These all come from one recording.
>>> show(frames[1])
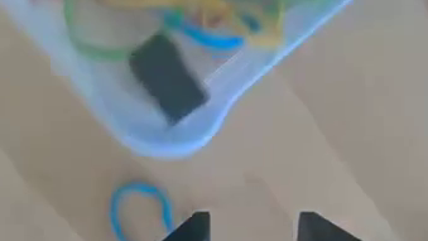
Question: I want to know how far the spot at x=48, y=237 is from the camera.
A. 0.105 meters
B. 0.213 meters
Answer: B

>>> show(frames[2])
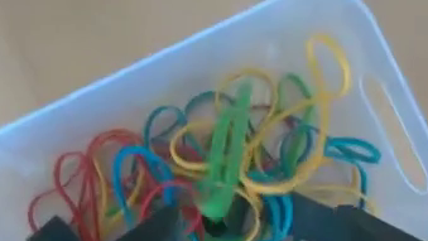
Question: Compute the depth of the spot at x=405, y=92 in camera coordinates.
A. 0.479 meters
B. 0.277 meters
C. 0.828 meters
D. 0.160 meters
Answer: D

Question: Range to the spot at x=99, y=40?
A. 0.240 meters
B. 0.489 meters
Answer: A

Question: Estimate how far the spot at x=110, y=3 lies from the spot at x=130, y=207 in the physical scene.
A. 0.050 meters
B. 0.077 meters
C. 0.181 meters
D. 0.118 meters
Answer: D

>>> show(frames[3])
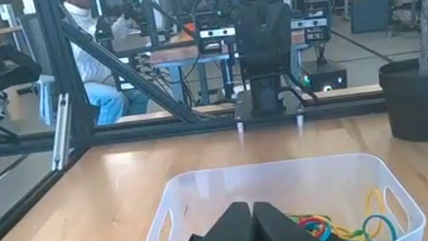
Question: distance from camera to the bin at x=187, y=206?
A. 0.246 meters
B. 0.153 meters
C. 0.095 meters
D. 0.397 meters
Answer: D

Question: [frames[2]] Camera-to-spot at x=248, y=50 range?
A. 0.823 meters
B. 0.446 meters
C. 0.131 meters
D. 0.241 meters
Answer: D

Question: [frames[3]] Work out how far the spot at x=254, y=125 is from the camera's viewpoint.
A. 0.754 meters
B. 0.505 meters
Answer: A

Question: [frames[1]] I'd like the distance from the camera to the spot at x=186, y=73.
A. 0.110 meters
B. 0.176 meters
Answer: B

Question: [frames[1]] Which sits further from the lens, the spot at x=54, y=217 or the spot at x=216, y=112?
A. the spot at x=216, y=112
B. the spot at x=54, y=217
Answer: B

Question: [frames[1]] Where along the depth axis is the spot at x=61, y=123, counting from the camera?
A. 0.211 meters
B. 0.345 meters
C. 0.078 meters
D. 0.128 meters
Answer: A

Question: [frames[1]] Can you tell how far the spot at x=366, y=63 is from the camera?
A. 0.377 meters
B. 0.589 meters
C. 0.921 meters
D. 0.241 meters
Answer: D

